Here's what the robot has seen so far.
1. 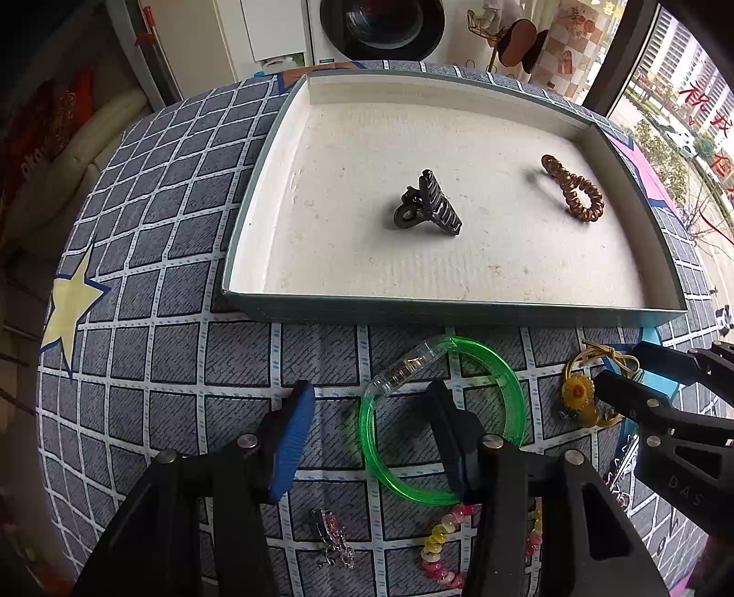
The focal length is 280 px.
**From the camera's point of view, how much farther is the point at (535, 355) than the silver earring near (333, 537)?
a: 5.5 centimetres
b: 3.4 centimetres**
b

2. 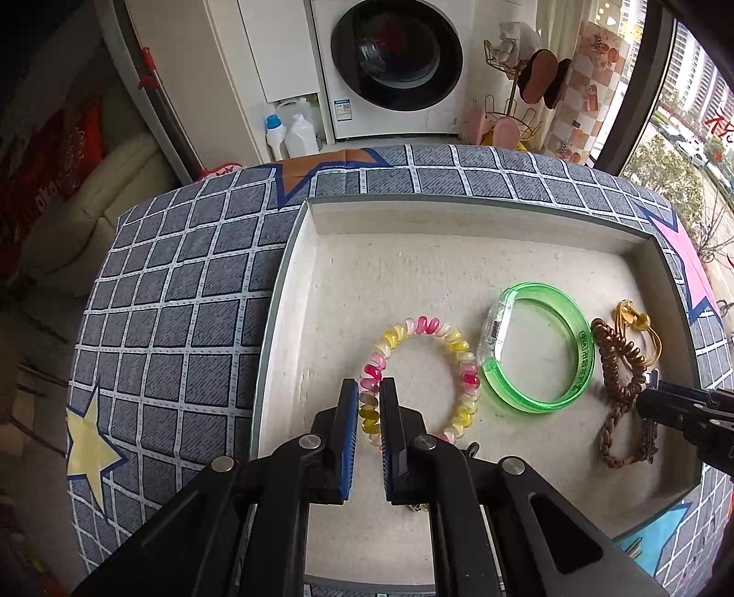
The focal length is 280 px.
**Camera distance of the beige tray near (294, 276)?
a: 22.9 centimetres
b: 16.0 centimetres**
b

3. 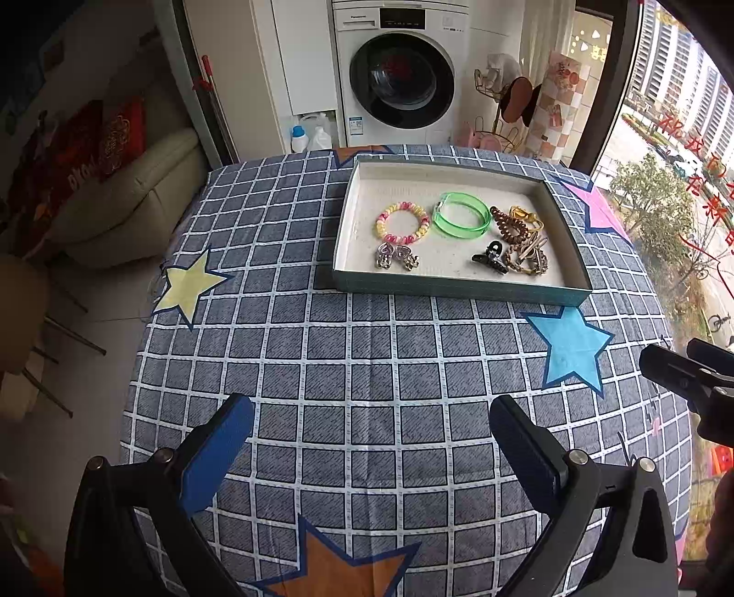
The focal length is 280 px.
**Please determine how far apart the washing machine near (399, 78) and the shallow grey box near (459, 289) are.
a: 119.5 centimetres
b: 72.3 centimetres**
a

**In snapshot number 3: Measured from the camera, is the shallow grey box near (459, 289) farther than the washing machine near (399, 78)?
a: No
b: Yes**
a

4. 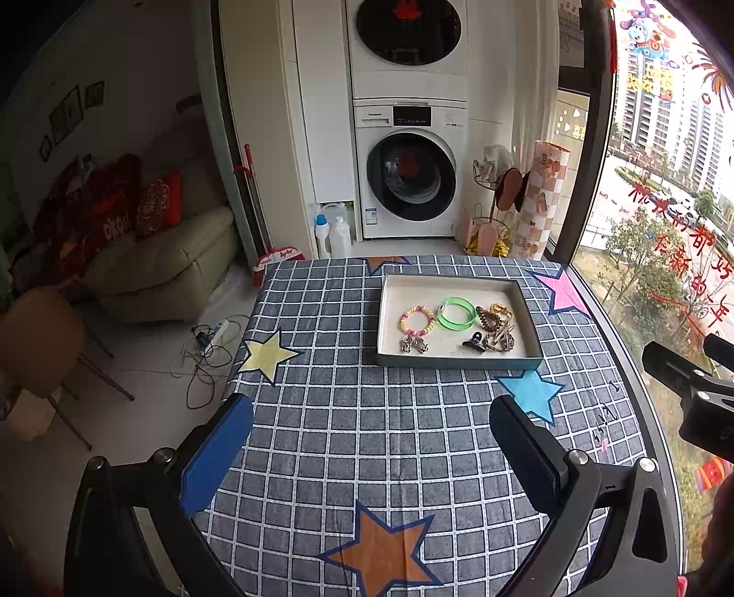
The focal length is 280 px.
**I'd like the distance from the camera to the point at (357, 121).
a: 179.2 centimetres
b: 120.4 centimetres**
b

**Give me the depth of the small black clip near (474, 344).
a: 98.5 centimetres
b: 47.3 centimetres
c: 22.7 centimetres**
b

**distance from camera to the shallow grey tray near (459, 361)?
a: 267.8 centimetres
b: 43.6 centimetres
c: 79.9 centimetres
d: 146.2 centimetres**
b

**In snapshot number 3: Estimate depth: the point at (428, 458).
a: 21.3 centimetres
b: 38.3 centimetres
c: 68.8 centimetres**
a

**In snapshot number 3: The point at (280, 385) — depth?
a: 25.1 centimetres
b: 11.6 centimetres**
a

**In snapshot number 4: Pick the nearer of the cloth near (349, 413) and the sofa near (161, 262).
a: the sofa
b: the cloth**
b

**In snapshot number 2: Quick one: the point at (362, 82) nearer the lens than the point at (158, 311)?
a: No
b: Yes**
a

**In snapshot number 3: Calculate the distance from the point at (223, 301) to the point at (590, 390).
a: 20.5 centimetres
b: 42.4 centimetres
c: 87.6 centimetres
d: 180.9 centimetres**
b

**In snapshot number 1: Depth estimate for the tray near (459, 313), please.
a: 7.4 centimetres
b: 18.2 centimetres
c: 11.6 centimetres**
c

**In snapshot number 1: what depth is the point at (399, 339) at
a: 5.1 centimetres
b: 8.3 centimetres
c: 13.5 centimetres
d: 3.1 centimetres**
c

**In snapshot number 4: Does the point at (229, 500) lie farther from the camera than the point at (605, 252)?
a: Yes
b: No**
b

